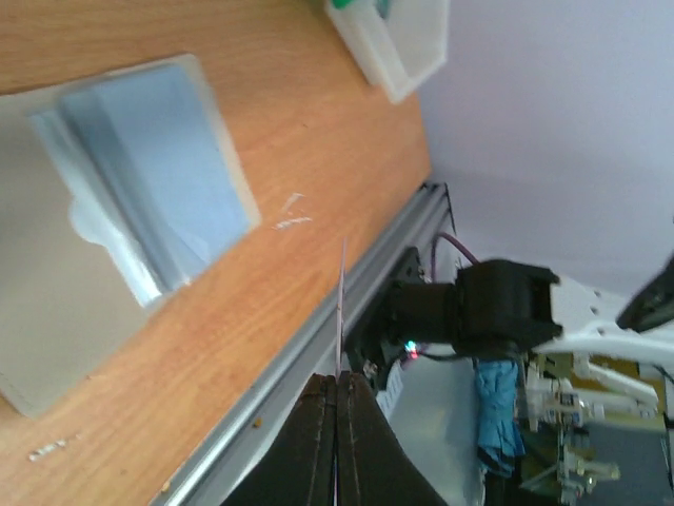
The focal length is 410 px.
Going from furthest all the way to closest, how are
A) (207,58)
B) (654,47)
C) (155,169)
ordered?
(654,47) > (207,58) > (155,169)

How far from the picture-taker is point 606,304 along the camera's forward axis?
34.8cm

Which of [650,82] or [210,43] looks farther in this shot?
[650,82]

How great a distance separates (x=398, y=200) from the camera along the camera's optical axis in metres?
0.492

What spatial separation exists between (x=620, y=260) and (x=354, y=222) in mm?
486

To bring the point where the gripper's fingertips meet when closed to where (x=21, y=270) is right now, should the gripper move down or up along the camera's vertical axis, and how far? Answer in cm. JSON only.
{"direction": "up", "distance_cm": 2.6}

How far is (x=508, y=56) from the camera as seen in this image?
55.3 cm

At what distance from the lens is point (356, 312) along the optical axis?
0.378 metres

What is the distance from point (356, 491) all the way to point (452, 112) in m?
0.633

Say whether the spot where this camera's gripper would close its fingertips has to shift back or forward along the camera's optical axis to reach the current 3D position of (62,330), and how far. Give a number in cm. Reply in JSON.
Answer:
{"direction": "forward", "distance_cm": 6.4}

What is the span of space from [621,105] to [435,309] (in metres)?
0.394

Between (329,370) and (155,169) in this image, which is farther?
(329,370)

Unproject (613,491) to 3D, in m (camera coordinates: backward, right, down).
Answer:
(-2.889, 1.976, 1.707)

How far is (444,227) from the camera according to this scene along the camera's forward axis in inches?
25.89

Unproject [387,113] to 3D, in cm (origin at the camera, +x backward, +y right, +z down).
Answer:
(-47.5, 6.2, -15.8)

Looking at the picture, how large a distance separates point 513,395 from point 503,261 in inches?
18.73

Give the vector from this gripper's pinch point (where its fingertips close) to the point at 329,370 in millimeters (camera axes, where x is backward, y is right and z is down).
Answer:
(-238, -4, 64)

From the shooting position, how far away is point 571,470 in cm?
292.2

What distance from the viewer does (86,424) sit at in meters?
0.169

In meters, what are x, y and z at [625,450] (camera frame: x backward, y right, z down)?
(-3.120, 2.225, 1.532)

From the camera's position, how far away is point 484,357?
0.362m

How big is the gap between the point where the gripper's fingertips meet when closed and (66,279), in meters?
0.126

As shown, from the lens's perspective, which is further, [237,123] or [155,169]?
[237,123]

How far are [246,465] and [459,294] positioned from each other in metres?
0.232

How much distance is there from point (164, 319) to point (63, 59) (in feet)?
0.400

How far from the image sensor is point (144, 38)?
0.202 meters

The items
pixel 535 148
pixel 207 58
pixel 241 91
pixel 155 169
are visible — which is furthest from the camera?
pixel 535 148
